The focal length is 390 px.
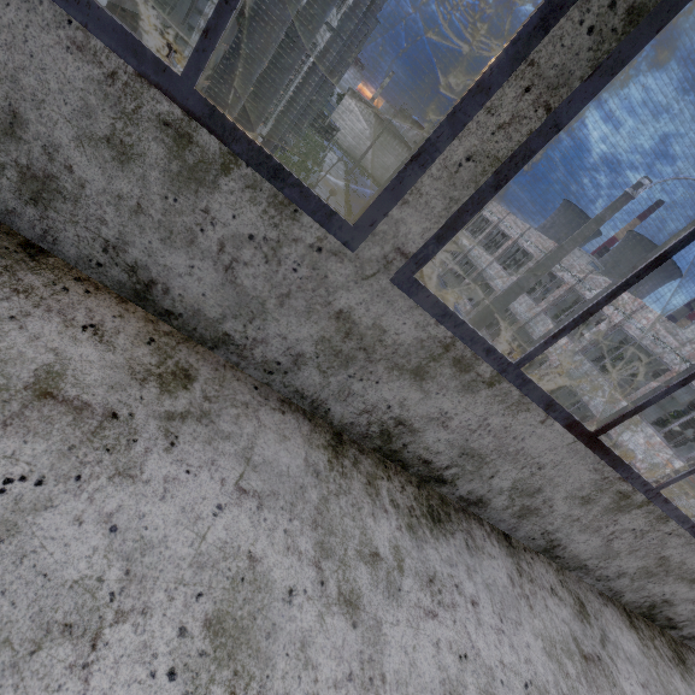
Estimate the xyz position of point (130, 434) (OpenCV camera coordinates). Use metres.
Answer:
(-0.72, 0.29, 1.26)

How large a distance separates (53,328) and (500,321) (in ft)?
150

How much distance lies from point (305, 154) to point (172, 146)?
121 ft

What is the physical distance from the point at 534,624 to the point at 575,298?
3771 centimetres

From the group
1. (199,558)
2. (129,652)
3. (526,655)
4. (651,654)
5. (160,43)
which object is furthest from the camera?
(160,43)

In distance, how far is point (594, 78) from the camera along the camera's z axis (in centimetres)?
126

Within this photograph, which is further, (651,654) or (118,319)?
(651,654)

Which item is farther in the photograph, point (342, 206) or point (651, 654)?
point (342, 206)

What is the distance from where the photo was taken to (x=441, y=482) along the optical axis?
2.34m

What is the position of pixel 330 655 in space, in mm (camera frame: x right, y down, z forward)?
(-54, 986, 1229)

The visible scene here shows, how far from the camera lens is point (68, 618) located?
0.87m

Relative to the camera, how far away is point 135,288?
164 cm

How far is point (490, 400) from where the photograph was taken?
199 centimetres

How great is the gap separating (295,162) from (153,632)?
35233 millimetres

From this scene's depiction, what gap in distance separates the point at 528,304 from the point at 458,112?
26.9 m

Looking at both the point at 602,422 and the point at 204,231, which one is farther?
the point at 602,422

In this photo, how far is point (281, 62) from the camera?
9.67 meters

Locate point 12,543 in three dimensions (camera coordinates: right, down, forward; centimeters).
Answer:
(-78, 46, 89)

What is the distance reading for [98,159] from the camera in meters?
1.37

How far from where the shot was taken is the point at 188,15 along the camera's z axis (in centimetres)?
656

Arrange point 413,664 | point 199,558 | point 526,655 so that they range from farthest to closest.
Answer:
point 526,655 > point 413,664 > point 199,558

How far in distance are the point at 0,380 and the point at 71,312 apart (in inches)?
15.5

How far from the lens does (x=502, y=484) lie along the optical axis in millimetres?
2354
